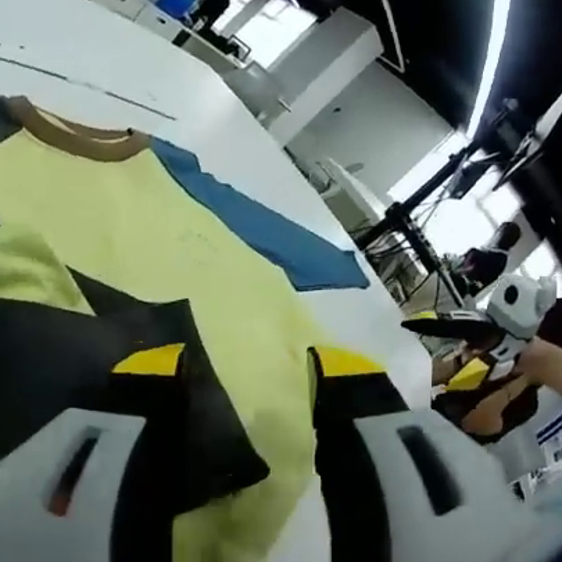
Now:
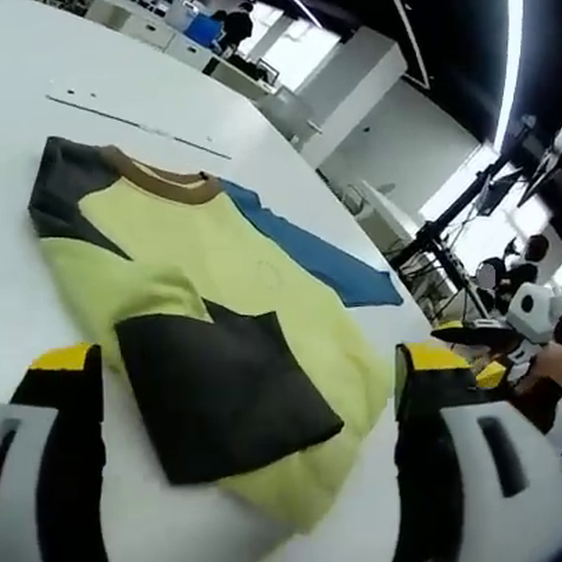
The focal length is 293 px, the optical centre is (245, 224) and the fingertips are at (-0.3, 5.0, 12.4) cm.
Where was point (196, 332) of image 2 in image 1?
[54, 328]
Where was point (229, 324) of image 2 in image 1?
[118, 314]
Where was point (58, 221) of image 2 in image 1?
out of view
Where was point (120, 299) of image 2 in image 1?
out of view
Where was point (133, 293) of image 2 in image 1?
out of view
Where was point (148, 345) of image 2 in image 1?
out of view
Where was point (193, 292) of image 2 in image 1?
[58, 267]
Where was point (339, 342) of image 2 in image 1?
[283, 335]
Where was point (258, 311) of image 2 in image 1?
[166, 298]
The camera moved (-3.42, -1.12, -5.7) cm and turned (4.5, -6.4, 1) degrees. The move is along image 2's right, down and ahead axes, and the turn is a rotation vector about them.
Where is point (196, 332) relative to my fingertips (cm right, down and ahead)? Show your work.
Match in image 1: (54, 328)
Lens distortion: too large to triangulate
Estimated depth ~ 14.3 cm
Right of the camera ~ -2.6 cm
Down from the camera ~ 5.6 cm
Offset = (right, down, depth) - fingertips = (-2.6, 5.6, 14.3) - (-0.3, 5.0, 12.4) = (-2.3, 0.6, 1.9) cm
Would the fingertips close on that exact spot? no
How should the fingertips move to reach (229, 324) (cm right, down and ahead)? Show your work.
Match in image 1: (118, 314)
Lens distortion: too large to triangulate
Estimated depth ~ 17.9 cm
Right of the camera ~ -1.0 cm
Down from the camera ~ 6.3 cm
Offset = (right, down, depth) - fingertips = (-1.0, 6.3, 17.9) - (-0.3, 5.0, 12.4) = (-0.7, 1.3, 5.5) cm
Would the fingertips close on that exact spot? no
